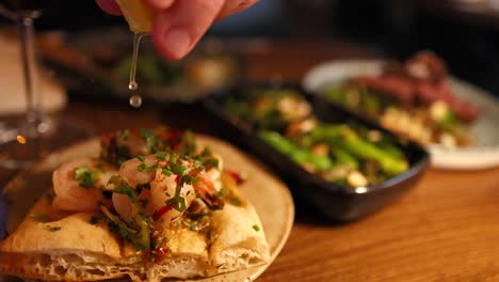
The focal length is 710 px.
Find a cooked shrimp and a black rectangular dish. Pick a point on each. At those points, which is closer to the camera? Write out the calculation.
Cooked shrimp: at (74, 188), depth: about 44.8 cm
Black rectangular dish: at (308, 181), depth: about 50.7 cm
Depths: 44.8 < 50.7
Answer: cooked shrimp
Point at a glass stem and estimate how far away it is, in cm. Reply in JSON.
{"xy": [29, 68], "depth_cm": 57.1}
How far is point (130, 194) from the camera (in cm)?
43.2
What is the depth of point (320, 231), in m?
0.512
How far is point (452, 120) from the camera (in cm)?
69.8
